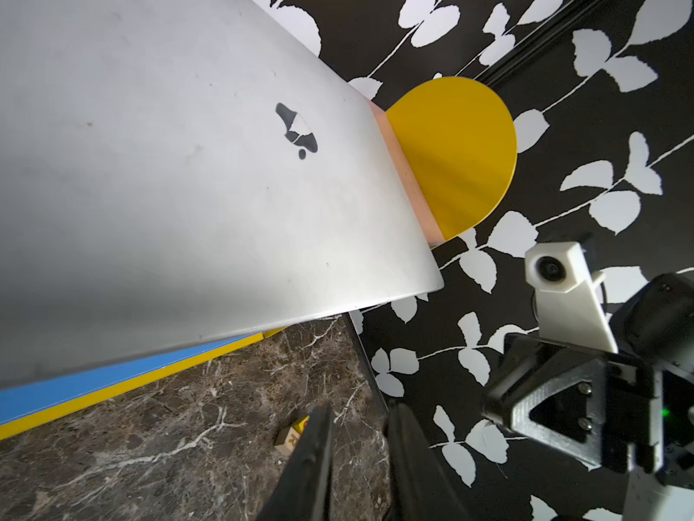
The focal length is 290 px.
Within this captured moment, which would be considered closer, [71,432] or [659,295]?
[659,295]

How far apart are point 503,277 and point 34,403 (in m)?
0.76

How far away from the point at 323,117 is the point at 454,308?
64.7 centimetres

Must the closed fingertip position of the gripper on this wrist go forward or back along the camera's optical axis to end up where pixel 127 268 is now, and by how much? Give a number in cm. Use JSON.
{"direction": "back", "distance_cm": 1.8}

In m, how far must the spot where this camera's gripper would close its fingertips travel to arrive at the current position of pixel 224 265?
0.07

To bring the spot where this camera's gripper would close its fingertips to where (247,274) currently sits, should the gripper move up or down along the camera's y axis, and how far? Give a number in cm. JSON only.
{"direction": "up", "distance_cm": 4.4}

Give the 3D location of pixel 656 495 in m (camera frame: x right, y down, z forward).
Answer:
(0.277, 0.196, 0.254)

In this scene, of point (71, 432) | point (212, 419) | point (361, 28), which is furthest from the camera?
point (212, 419)

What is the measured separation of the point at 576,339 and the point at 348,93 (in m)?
0.27

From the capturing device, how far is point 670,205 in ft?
1.67

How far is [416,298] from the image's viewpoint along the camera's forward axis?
80.0cm

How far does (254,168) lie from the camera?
129mm

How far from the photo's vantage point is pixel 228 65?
0.478ft

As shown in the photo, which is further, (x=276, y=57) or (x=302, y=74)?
(x=302, y=74)

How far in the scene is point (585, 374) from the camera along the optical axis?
0.565ft

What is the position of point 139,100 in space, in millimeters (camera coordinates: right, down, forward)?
(-69, -50, 99)

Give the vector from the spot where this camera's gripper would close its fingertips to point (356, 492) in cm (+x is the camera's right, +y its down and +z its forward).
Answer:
(1.7, 40.2, 52.0)

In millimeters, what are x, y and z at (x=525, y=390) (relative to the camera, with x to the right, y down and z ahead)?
(104, 71, 167)

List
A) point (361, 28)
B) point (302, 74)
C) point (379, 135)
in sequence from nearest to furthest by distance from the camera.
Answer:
point (302, 74), point (379, 135), point (361, 28)

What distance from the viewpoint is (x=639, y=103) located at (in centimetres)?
51.7

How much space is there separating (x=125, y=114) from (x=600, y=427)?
0.28 m

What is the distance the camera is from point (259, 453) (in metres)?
0.51

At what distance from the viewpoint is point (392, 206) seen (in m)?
0.25

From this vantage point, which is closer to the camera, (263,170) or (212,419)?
(263,170)

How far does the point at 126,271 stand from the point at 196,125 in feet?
0.21

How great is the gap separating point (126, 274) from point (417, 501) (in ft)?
0.28

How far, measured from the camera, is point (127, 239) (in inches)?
3.19
